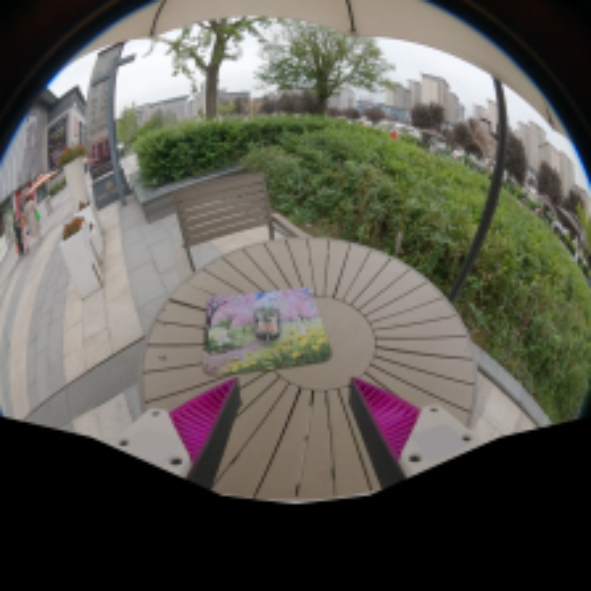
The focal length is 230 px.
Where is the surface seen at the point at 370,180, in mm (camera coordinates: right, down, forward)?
(714, -1087, 1933)

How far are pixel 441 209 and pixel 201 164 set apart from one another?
3.251 metres

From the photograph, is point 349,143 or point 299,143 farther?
point 299,143

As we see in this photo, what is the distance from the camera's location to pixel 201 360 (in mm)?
446

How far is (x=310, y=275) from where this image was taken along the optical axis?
2.161 ft

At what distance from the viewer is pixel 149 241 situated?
2.259m

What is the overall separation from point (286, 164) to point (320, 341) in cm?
244.9

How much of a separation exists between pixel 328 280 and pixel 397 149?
9.559ft

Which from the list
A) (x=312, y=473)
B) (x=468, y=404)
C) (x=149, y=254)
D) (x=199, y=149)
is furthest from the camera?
(x=199, y=149)

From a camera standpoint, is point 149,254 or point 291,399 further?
point 149,254

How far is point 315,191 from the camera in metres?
2.447

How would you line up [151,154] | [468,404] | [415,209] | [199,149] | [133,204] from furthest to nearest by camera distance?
1. [133,204]
2. [199,149]
3. [151,154]
4. [415,209]
5. [468,404]

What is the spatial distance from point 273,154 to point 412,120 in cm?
446.0

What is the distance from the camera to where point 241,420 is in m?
0.362

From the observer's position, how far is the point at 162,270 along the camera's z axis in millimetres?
1895

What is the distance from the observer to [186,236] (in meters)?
1.042

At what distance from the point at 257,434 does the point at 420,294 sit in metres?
0.569

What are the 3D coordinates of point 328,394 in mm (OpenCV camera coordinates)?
(62, 190, 409)

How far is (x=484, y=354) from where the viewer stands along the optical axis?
4.206ft

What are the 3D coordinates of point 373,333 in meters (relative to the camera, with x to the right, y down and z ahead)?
(0.182, 0.091, 0.516)

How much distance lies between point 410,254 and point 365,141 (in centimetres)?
192.5

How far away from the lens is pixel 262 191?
3.808 feet
